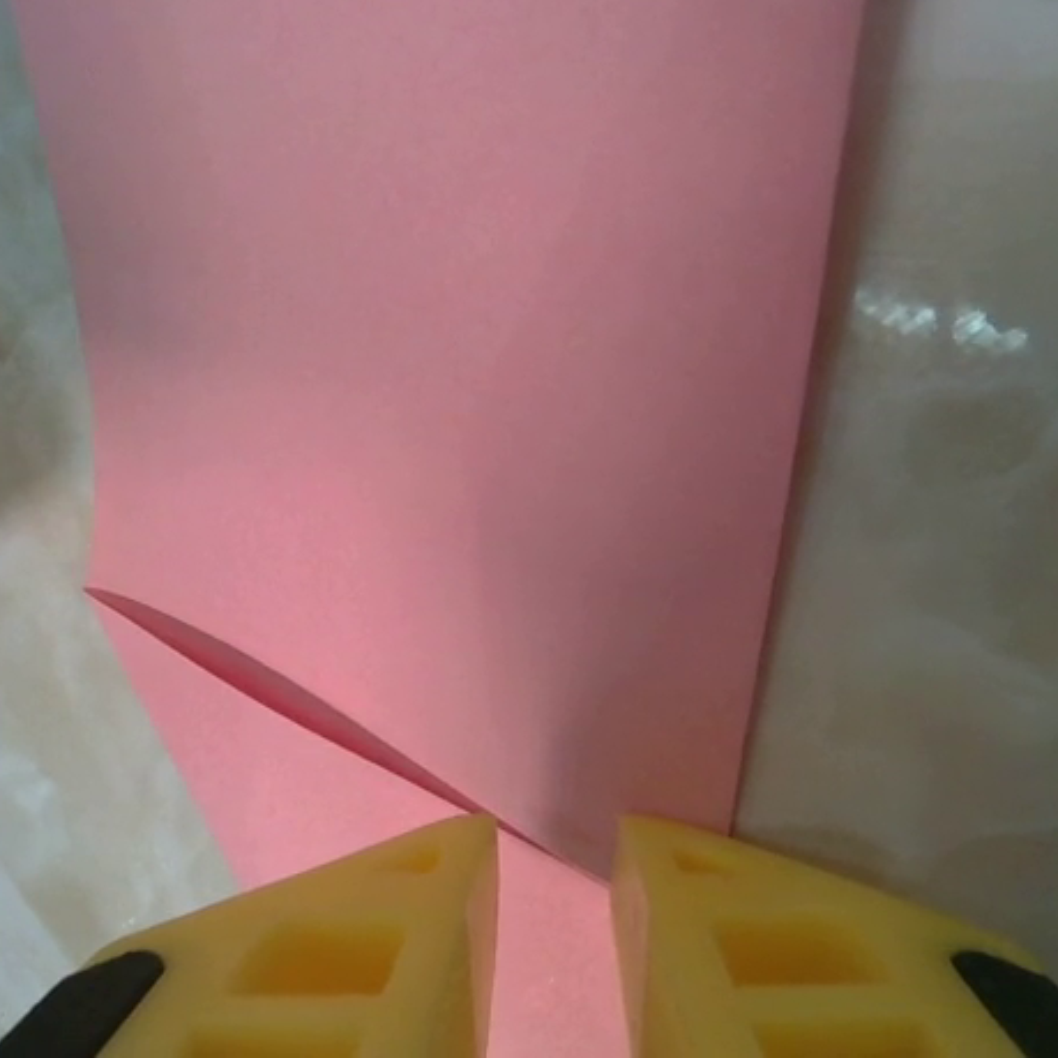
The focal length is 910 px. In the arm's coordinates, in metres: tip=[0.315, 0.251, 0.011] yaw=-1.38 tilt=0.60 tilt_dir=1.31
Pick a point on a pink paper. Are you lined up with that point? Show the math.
Pink paper: at (446, 238)
Going straight down, the gripper lands at: (573, 847)
Gap right in the image ≈ -0.013 m
Gap up in the image ≈ 0.061 m
Image right, in the arm's axes = (cos(yaw), sin(yaw)) = (cos(-1.38), sin(-1.38)) = (0.190, -0.982)
Image up, in the arm's axes = (-sin(yaw), cos(yaw)) = (0.982, 0.190)
Move = gap right × image right + gap up × image up = -0.013 × (0.190, -0.982) + 0.061 × (0.982, 0.190) = (0.057, 0.024) m
Goal = tip + move = (0.315, 0.251) + (0.057, 0.024) = (0.372, 0.275) m
Length of the move = √(0.057² + 0.024²) = 0.062 m
Lined up (within 0.02 m)? 0.062 ≥ 0.02, so no
